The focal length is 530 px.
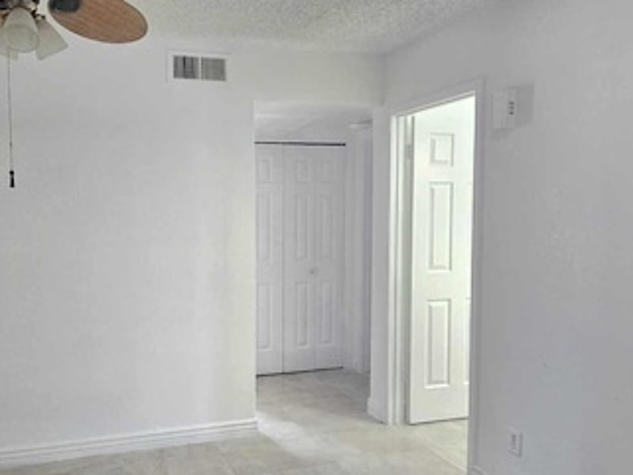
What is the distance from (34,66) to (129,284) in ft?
4.14

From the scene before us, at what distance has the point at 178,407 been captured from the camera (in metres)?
2.96

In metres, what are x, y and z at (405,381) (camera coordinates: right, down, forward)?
(0.52, 0.92, 3.55)

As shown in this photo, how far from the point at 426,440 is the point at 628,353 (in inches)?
59.0

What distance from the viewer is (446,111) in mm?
3526

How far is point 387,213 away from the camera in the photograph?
343cm

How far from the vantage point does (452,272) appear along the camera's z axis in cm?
361

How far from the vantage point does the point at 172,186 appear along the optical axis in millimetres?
2852

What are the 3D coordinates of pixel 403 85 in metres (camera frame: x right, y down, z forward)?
(0.47, -0.89, 3.27)

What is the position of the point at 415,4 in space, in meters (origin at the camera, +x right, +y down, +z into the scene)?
(0.43, -1.08, 2.59)

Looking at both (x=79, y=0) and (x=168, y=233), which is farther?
(x=168, y=233)

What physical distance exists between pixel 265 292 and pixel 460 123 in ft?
6.34

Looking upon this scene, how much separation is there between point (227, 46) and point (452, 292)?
2.08 m

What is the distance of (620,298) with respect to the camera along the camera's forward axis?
7.18 feet

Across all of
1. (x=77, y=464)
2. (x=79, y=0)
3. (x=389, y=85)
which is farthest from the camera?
(x=389, y=85)

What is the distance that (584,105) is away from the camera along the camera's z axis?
2282mm

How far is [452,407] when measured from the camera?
3.71 meters

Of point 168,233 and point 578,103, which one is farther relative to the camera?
point 168,233

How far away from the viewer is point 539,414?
2530 mm

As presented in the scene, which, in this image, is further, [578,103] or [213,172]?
[213,172]

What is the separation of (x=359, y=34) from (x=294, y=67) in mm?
422

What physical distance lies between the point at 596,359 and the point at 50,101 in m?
2.69

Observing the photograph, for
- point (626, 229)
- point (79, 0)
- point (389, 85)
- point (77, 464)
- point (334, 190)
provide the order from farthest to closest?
point (334, 190), point (389, 85), point (77, 464), point (626, 229), point (79, 0)
